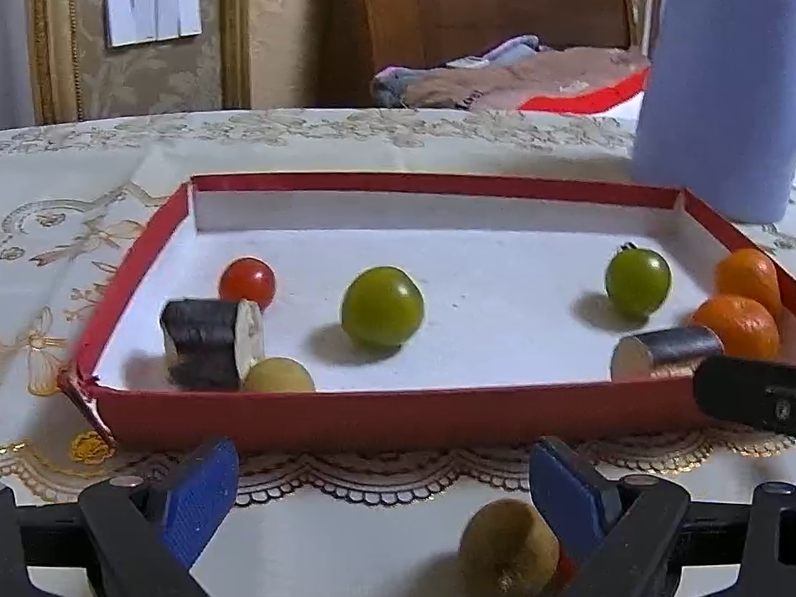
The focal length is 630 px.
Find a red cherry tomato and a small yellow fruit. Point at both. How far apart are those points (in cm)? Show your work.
Red cherry tomato: pixel (247, 281), depth ≈ 27.5 cm
Small yellow fruit: pixel (278, 375), depth ≈ 21.1 cm
Gap across the image ≈ 4.2 cm
Depth gap = 27.5 − 21.1 = 6.4 cm
Straight-line distance = √(gap across the image² + depth gap²) = √(4.2² + 6.4²) = 7.7 cm
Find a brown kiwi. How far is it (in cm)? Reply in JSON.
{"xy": [509, 551], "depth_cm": 15.5}
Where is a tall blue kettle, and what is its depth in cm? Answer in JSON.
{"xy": [719, 75], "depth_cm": 40.9}
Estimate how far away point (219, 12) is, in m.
0.98
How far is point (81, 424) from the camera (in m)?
0.21
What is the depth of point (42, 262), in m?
0.33
